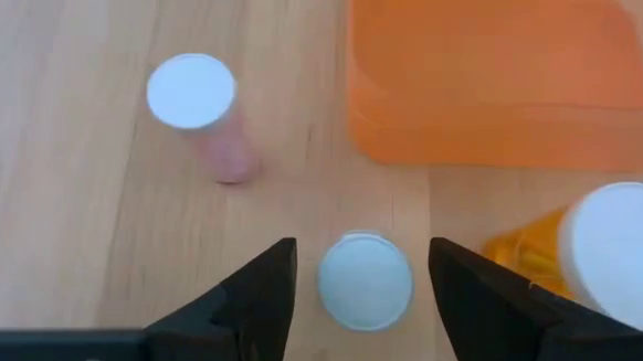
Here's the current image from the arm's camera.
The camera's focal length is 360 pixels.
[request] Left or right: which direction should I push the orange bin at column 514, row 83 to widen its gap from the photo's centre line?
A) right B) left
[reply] A
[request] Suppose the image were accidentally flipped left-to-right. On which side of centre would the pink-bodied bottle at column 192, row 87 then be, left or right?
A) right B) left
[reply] A
